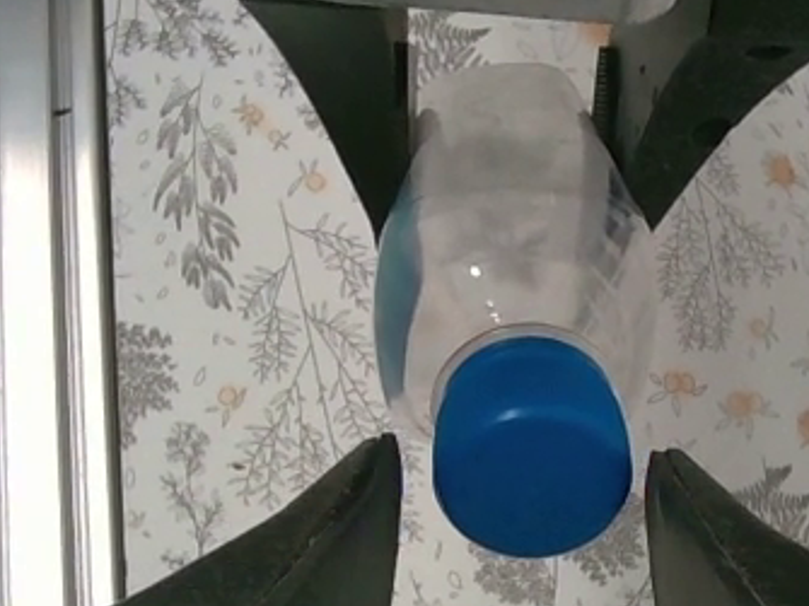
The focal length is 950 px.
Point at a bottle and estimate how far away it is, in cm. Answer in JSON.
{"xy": [515, 293], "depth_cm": 16.3}
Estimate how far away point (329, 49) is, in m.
0.156
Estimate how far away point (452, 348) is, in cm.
16.3
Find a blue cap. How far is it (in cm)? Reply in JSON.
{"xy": [532, 443], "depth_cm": 14.0}
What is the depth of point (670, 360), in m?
0.474
